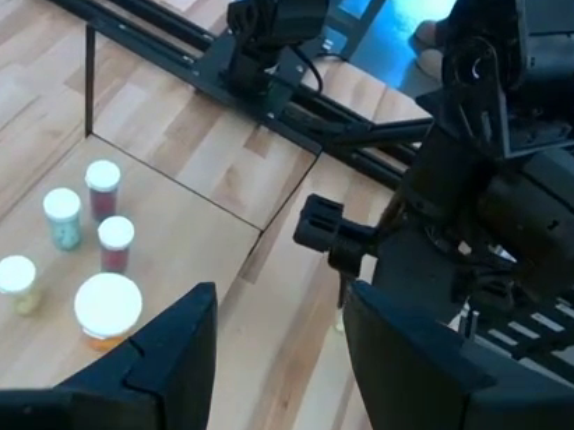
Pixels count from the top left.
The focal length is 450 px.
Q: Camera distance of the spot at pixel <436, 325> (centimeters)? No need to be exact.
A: 8
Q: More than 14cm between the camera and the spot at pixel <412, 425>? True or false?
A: false
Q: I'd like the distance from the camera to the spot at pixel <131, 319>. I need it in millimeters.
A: 300
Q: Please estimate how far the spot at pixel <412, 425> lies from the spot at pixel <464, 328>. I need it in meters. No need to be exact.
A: 0.51
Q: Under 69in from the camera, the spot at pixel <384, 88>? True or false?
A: true
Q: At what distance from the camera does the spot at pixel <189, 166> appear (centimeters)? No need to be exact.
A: 51
